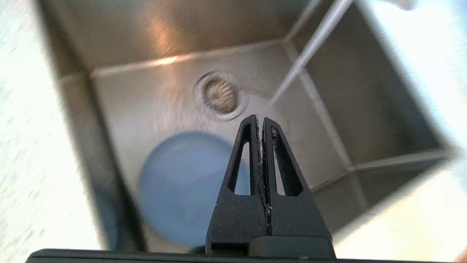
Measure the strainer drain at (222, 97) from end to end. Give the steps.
Real size ≈ 11.2 cm
Opposite edges: (206, 74), (235, 117)
Apparent size = √((235 − 206)² + (117 − 74)²) = 52 px
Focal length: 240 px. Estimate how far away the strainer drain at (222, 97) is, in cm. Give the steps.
Distance = focal length × real size ÷ apparent size = 240 × 11.2 ÷ 52 = 51.7 cm
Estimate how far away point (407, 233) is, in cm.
32.4
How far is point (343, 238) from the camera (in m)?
0.278
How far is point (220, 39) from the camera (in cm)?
48.5
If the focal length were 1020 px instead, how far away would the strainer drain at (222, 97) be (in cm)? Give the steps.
Distance = focal length × real size ÷ apparent size = 1020 × 11.2 ÷ 52 = 219.7 cm
